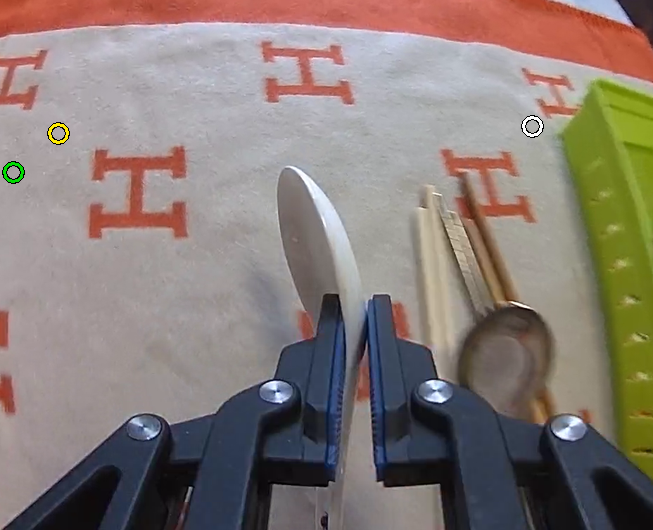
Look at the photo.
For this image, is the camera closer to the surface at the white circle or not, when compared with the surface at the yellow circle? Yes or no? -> No
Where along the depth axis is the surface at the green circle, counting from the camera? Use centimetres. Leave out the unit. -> 16.7
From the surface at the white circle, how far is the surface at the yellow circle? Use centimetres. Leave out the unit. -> 26.8
